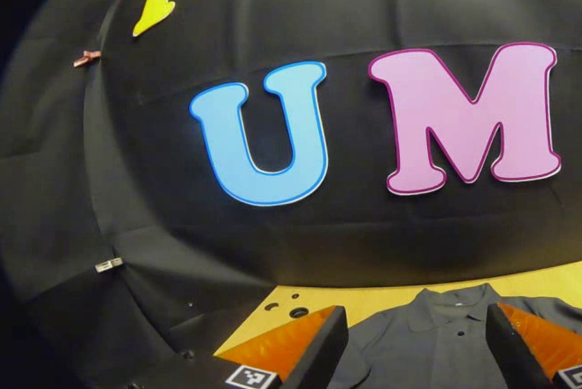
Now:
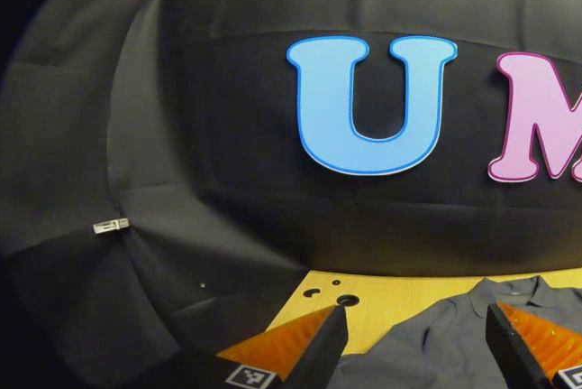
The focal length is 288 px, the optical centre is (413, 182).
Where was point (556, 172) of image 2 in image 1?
[470, 176]
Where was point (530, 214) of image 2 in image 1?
[454, 223]
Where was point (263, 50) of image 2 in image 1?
[174, 109]
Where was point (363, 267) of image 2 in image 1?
[319, 281]
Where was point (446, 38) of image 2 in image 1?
[314, 59]
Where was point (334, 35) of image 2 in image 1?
[220, 84]
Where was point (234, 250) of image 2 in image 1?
[207, 275]
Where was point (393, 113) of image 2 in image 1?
[283, 145]
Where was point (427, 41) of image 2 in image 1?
[295, 68]
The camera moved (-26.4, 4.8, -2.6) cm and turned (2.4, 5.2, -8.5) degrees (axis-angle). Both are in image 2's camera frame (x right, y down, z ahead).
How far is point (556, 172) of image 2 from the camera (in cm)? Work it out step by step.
Match in image 1: (470, 176)
Lens distortion: too large to triangulate
Estimated depth ≈ 60.2 cm
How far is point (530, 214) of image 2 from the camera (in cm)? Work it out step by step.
Match in image 1: (454, 223)
Lens distortion: too large to triangulate
Estimated depth ≈ 64.1 cm
